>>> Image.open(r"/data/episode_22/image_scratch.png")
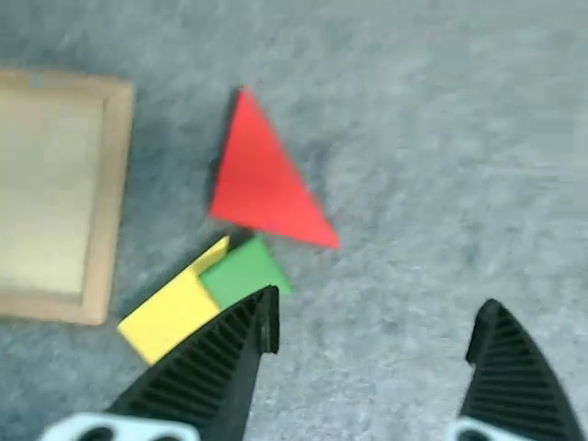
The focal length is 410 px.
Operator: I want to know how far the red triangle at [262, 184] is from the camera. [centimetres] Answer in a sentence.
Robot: Its depth is about 21.0 centimeters.
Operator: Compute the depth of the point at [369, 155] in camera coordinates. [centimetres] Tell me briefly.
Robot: 22.3 centimeters or so.
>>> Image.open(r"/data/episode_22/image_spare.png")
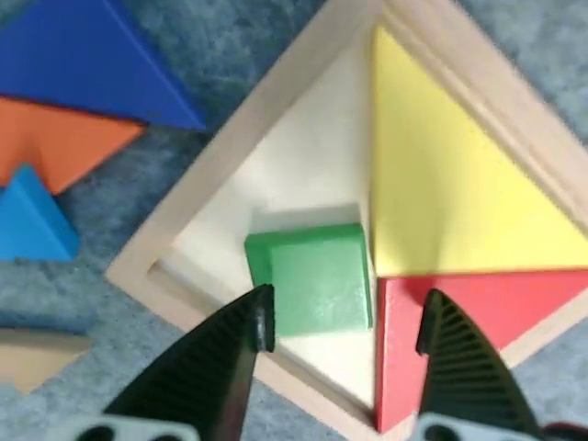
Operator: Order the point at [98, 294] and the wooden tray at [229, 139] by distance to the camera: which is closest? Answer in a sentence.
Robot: The wooden tray at [229, 139] is closest.
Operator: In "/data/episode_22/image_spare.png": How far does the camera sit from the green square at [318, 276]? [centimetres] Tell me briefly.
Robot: 12.3 centimeters.
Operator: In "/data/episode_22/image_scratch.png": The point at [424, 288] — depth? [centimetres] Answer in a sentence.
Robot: That's 22.4 centimeters.
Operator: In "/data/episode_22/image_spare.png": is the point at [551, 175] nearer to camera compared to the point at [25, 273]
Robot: Yes.
